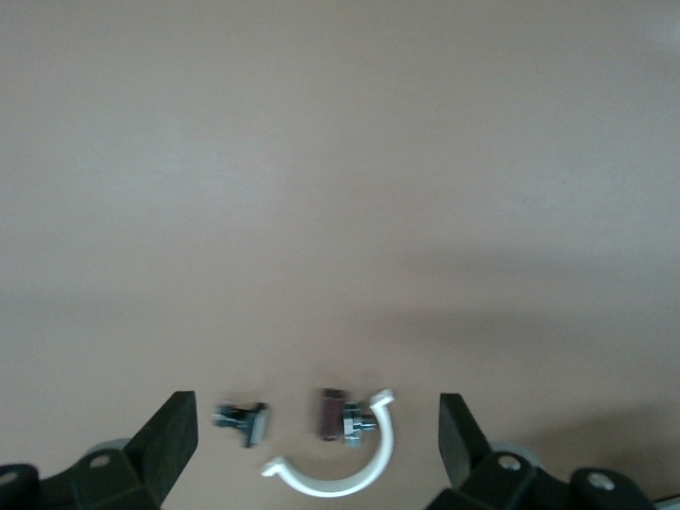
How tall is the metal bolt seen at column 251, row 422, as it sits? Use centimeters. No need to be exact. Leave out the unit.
3
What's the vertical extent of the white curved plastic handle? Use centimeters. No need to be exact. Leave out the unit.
2
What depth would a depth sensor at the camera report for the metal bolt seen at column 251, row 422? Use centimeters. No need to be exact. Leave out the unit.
53
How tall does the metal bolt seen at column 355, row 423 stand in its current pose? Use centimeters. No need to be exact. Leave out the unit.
2
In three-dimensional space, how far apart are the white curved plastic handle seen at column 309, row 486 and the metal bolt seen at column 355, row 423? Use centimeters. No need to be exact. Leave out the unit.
11
